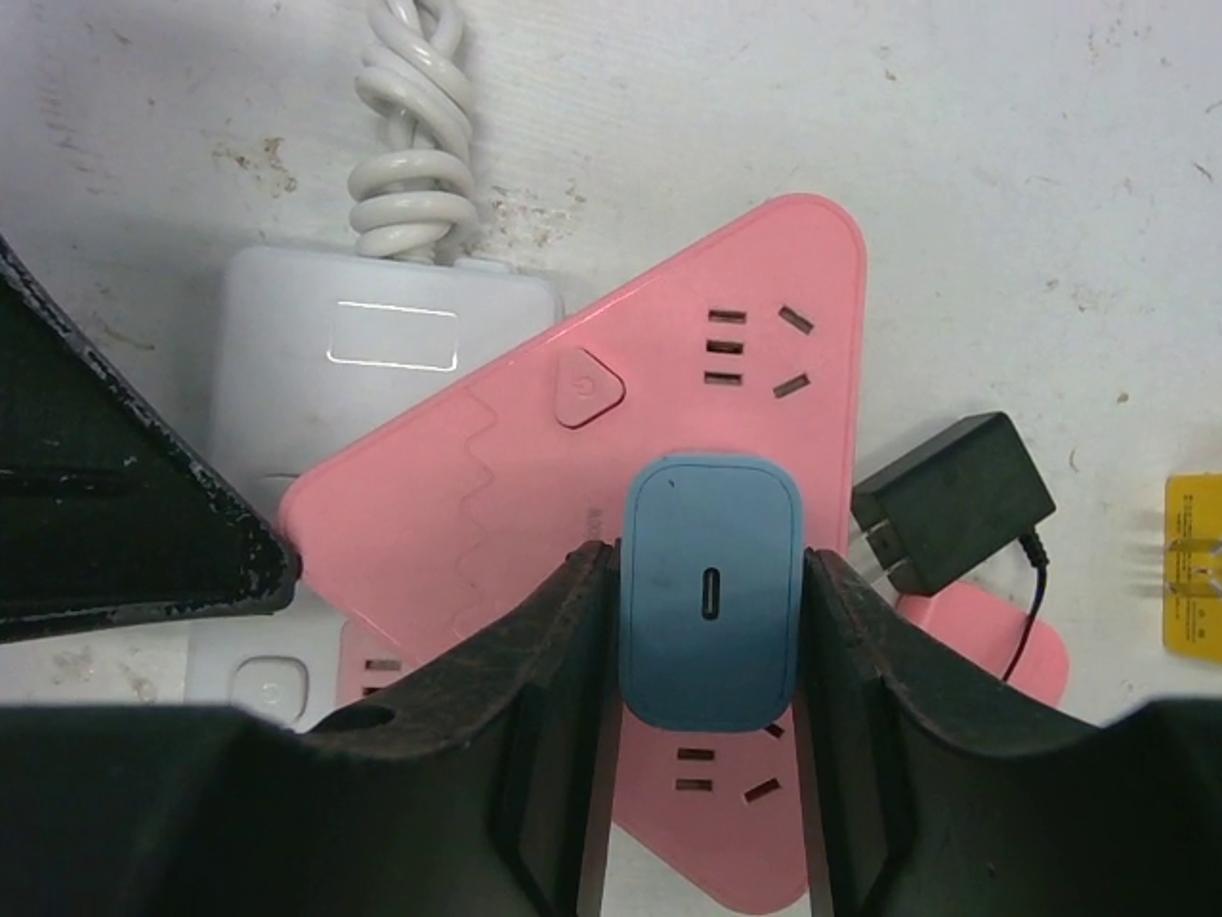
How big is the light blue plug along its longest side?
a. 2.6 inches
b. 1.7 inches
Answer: b.
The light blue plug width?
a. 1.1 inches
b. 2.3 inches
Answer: a.
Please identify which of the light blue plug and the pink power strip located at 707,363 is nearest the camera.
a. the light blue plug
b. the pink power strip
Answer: a.
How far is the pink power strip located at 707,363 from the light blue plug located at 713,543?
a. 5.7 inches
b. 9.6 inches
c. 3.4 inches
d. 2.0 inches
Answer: d.
